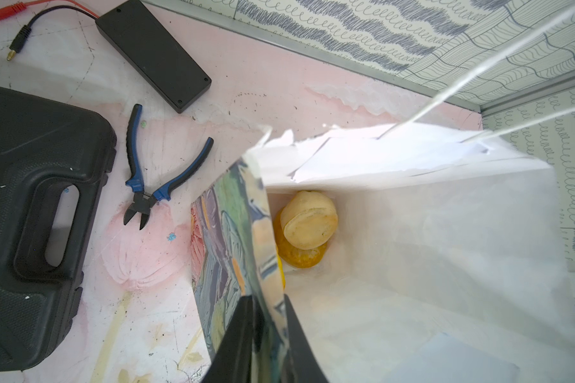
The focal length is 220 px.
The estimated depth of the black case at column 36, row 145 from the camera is 203 millimetres.
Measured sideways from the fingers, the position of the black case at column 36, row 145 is 215 millimetres left.
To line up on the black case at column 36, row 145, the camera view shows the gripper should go up.
